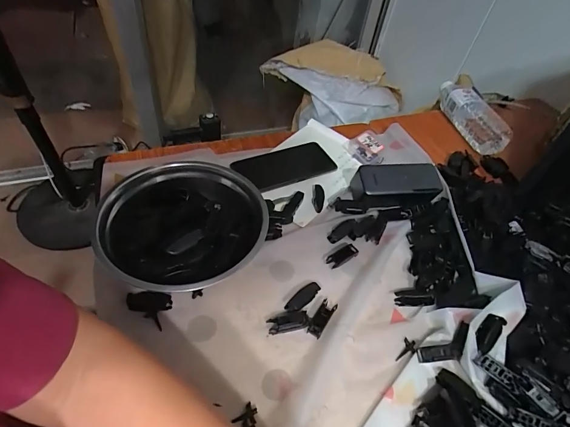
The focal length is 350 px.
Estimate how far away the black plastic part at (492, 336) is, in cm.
39.7
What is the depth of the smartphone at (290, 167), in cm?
59.0
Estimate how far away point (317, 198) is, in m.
0.540
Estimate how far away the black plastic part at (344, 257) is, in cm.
48.8
